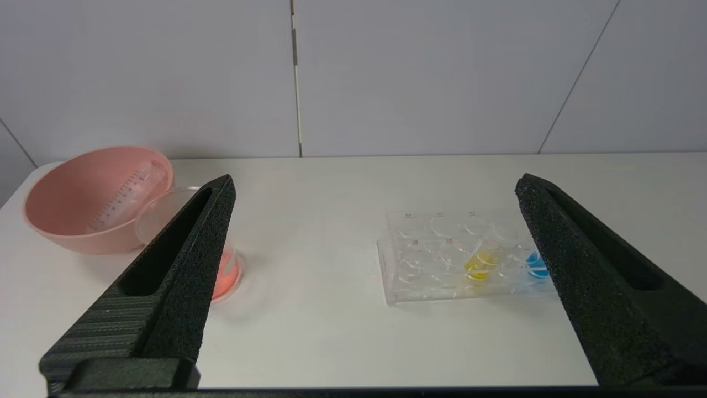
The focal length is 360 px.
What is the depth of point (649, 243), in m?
0.48
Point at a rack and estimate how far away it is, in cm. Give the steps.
Pixel: (419, 266)
Edge pixels: (460, 212), (467, 298)
Span in the image = √((467 - 460)² + (298 - 212)²) = 86 px
True span ≈ 9.9 cm
Distance from the camera = focal length · true span / span in the image = 360 · 9.9 / 86 = 41.4 cm
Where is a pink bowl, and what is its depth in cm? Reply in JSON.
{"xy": [67, 221], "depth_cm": 41.6}
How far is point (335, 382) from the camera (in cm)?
34.0
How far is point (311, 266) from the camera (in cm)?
43.0
